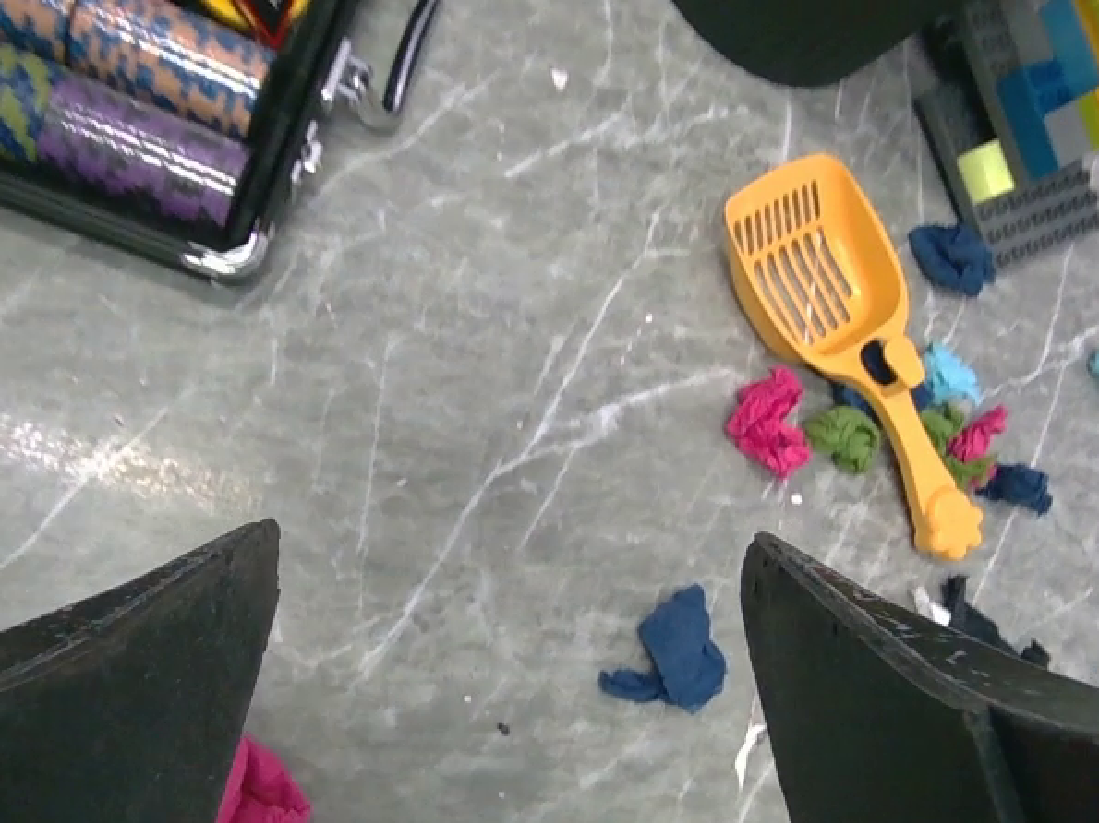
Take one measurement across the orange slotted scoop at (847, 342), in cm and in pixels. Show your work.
True size ≈ 23.6 cm
Edge pixels: (770, 173), (945, 558)
Size in pixels = √((945 - 770)² + (558 - 173)²) = 423 px
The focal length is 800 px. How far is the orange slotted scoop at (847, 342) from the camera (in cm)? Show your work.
Depth = focal length · true size / size in pixels = 800 · 23.6 / 423 = 44.6 cm
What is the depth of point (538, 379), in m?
0.39
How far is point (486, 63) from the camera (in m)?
0.41
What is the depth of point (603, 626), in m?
0.38
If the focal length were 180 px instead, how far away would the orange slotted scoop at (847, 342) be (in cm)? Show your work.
Depth = focal length · true size / size in pixels = 180 · 23.6 / 423 = 10.0 cm
